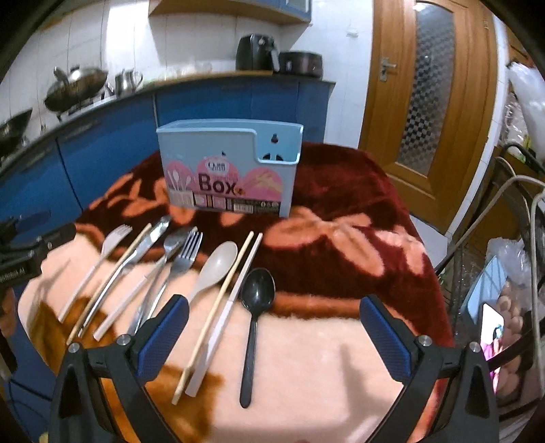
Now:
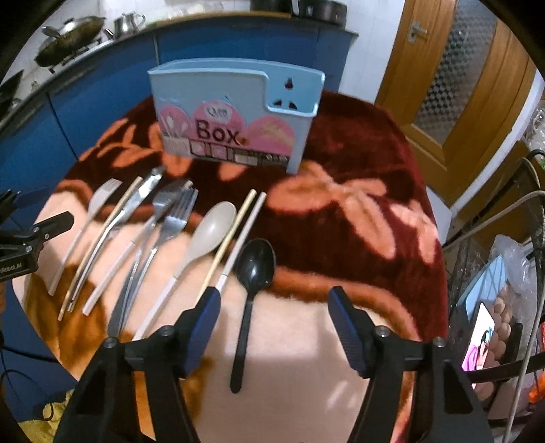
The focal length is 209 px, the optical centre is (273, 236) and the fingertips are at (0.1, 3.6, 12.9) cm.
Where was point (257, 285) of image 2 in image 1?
[260, 307]
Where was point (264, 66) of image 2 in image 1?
[252, 124]
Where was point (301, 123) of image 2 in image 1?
[287, 171]
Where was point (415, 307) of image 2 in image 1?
[412, 313]
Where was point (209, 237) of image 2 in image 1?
[216, 271]
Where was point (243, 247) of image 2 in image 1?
[246, 277]
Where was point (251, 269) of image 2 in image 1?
[254, 293]
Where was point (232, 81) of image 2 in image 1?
[227, 139]
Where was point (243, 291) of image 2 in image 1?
[247, 314]
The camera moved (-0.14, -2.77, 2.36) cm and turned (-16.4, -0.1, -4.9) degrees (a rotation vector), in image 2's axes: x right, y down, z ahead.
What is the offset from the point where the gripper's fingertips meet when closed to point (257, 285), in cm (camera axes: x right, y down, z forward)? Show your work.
Same point in image 1: (260, 307)
Lens distortion: small
With the camera's turn undone = (260, 307) rotated by (16.4, 0.1, 4.9) degrees = (258, 243)
Parallax in y = 243 - 285 = -42 px
Pixels from centre = 243 - 236 = 7 px
Depth = (focal length * move down - pixels from centre * move ahead) / parallax = (209 * (-2.77) - 7 * 2.36) / (-42) = (-578.93 - 16.52) / (-42) = -595.45 / (-42) = 14.2 cm
Right of the camera = (x - centre x) * depth / focal length = (257 - 273) * 14.2 / 209 = -1.1 cm
Down from the camera = (y - centre y) * depth / focal length = (285 - 236) * 14.2 / 209 = 3.3 cm
Offset = (right, down, depth) - fingertips = (-1.1, 3.3, 14.2) - (0.1, 3.6, 12.9) = (-1.2, -0.3, 1.3) cm
Between the fingers? maybe
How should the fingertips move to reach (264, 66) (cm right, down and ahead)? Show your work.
Same point in image 1: (252, 124)
Lens distortion: too large to triangulate
Estimated depth ~ 17.8 cm
Right of the camera ~ -1.0 cm
Down from the camera ~ -19.2 cm
Offset = (right, down, depth) - fingertips = (-1.0, -19.2, 17.8) - (0.1, 3.6, 12.9) = (-1.1, -22.8, 4.9) cm
Between the fingers? no
